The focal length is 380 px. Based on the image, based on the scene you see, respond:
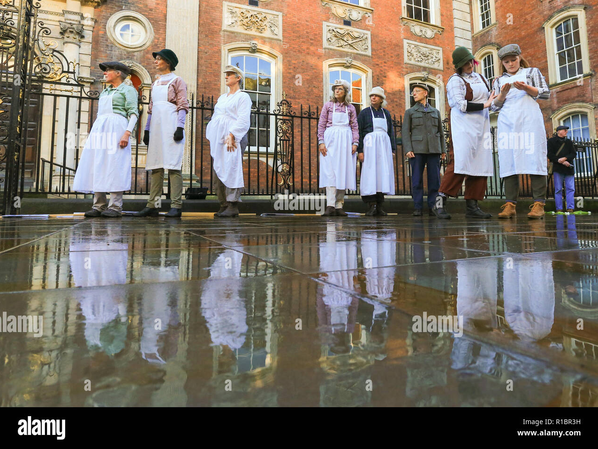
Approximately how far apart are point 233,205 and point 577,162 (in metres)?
12.5

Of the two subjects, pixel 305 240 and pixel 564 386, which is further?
pixel 305 240

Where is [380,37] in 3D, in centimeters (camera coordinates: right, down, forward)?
(273, -626, 1288)

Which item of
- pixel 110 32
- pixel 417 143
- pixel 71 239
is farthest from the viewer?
pixel 110 32

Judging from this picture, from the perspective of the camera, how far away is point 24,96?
5170mm

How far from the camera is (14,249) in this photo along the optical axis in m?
1.72

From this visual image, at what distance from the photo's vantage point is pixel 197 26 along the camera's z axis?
10353mm

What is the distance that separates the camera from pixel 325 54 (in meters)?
12.0

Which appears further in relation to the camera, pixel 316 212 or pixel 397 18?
pixel 397 18

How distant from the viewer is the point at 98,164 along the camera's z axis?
4.90 m

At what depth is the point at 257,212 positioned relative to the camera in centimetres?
692

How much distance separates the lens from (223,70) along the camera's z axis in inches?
417

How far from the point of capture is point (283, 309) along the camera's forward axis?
0.76 meters

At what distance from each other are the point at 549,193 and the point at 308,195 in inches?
334

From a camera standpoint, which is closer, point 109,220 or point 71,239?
point 71,239

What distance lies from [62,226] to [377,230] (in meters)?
2.57

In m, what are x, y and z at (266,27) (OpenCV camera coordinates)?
(-0.95, -5.80, 11.34)

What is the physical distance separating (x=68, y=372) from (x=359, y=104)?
1303cm

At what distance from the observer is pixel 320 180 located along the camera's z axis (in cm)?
630

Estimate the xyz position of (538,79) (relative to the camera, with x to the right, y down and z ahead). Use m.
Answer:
(2.94, -1.78, 4.72)

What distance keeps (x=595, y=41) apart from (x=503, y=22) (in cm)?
441

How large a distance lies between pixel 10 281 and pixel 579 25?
1927 centimetres

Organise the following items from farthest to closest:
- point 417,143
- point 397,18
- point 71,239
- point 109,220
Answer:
point 397,18 > point 417,143 > point 109,220 > point 71,239
